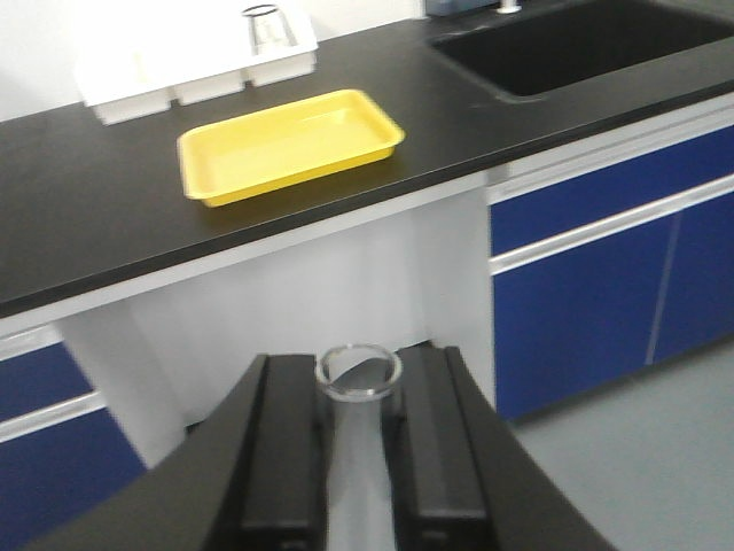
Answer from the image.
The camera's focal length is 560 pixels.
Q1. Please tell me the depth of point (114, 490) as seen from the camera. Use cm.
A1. roughly 96.8 cm

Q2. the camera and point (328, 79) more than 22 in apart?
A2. yes

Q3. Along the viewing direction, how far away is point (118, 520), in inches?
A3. roughly 2.7 in

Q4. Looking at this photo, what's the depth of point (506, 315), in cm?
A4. roughly 102.9 cm

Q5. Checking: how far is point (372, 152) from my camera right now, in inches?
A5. roughly 31.9 in

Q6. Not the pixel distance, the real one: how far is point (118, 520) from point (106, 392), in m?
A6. roughly 0.897 m

